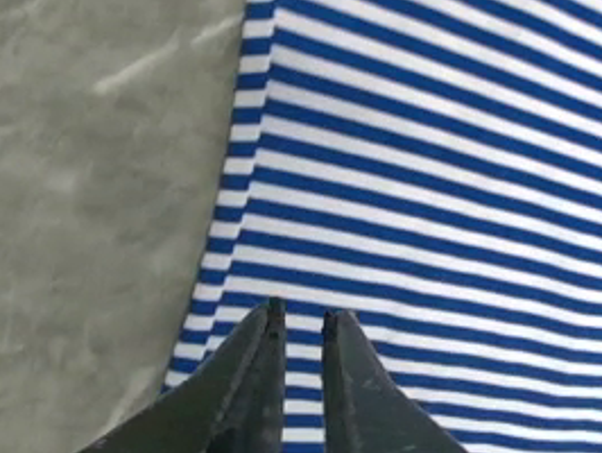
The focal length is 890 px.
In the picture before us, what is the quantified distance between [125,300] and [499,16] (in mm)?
144

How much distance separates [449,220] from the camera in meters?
0.293

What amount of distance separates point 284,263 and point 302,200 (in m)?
0.021

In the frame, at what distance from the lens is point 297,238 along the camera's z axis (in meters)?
0.272

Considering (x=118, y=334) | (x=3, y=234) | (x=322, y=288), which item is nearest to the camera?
(x=3, y=234)

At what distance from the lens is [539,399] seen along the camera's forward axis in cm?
33.5

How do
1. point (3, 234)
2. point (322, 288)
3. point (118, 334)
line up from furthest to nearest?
1. point (322, 288)
2. point (118, 334)
3. point (3, 234)

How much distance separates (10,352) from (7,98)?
0.071 meters

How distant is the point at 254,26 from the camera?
0.246 meters

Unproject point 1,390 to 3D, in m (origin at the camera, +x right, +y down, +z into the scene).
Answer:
(-0.084, 0.046, 0.251)

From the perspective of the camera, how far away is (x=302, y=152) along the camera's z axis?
0.264m

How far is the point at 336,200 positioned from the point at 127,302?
0.228 ft

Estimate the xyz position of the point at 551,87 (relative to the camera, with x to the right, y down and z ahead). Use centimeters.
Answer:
(8.4, -4.6, 29.2)

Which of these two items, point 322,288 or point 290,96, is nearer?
point 290,96

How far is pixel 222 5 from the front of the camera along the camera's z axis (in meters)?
0.241

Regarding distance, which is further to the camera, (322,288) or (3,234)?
(322,288)

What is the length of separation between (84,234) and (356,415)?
0.164 metres

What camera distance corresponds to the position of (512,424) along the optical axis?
33.4 centimetres

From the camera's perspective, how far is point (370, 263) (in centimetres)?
28.6

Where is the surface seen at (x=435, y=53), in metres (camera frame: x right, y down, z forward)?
(0.042, -0.053, 0.272)

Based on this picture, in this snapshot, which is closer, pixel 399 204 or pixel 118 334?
pixel 118 334

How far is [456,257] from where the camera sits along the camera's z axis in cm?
29.8
